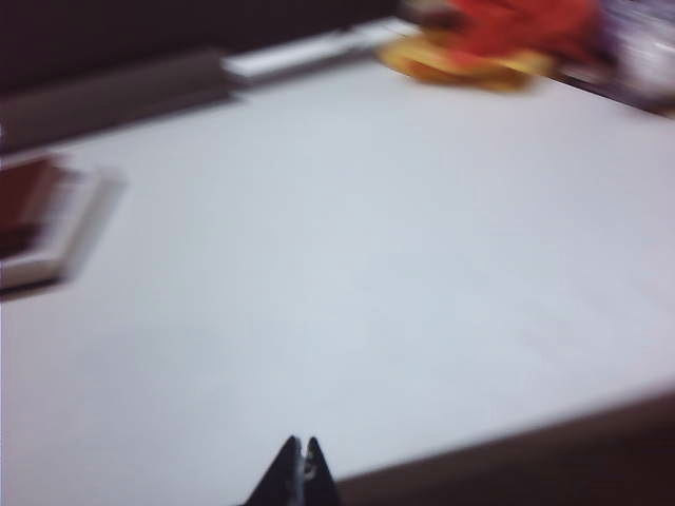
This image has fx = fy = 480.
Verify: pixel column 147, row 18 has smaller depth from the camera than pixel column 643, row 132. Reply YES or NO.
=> NO
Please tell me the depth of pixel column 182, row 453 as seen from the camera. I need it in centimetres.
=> 23.8 centimetres
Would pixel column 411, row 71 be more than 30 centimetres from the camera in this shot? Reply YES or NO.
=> YES
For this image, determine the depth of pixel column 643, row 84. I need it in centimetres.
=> 43.1 centimetres
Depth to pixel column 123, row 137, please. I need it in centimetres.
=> 62.3 centimetres
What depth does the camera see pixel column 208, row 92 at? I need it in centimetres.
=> 72.0 centimetres
